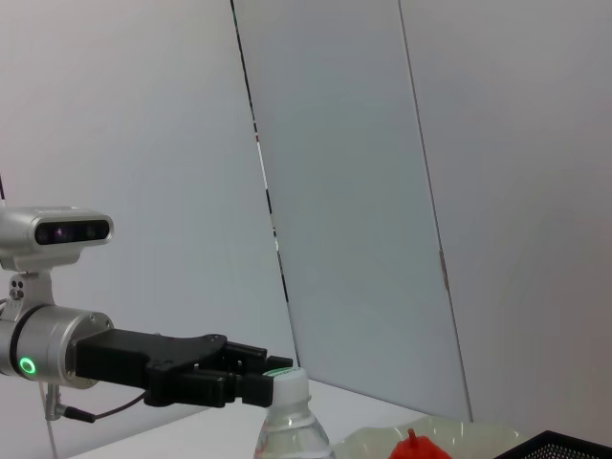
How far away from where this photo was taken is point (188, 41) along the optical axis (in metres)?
0.94

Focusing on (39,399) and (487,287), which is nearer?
(487,287)

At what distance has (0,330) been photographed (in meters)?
0.42

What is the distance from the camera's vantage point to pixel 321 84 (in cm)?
80.8

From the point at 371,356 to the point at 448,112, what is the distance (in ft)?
1.24

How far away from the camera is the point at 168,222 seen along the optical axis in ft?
3.01

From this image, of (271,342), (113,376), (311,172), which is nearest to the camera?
(113,376)

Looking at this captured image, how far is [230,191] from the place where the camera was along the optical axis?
3.179 feet

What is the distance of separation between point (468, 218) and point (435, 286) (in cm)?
10.5

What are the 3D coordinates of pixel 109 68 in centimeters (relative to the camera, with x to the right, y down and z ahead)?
(-30.6, -24.5, 88.0)

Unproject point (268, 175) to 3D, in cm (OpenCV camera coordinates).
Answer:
(-7.6, -9.5, 98.8)

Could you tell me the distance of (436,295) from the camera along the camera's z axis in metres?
0.69

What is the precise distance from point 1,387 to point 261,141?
533 millimetres

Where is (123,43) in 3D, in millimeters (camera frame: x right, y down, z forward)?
(-288, -287, 892)

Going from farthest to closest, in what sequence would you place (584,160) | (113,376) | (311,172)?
(311,172) → (584,160) → (113,376)

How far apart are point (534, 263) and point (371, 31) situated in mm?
336

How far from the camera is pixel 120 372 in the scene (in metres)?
0.39

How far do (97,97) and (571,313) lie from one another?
706 mm

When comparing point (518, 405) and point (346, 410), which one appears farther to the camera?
point (346, 410)

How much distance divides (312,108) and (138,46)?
29.6 centimetres

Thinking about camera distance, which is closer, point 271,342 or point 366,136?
point 366,136

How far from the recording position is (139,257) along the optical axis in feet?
2.93

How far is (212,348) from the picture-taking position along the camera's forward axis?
40.7cm
